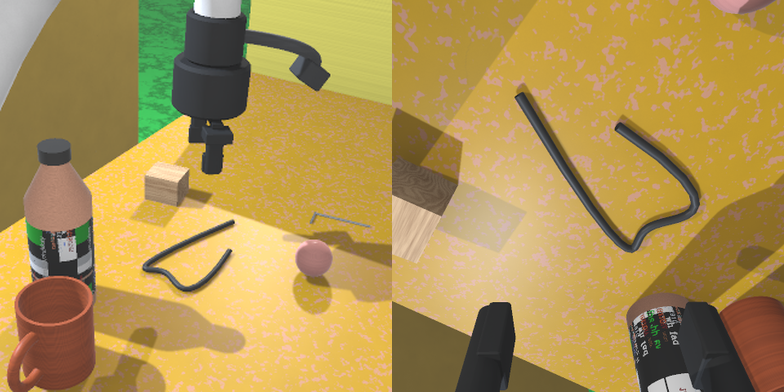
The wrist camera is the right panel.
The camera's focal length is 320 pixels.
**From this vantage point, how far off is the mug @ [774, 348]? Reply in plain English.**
Roughly 26.7cm from the viewpoint.

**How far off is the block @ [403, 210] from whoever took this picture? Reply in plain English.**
The block @ [403, 210] sits about 18.9cm away.

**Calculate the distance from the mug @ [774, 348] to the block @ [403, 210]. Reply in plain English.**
Approximately 29.4cm.

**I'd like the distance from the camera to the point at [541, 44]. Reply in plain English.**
17.9cm or so.

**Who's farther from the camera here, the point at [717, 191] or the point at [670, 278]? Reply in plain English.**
The point at [670, 278] is deeper.

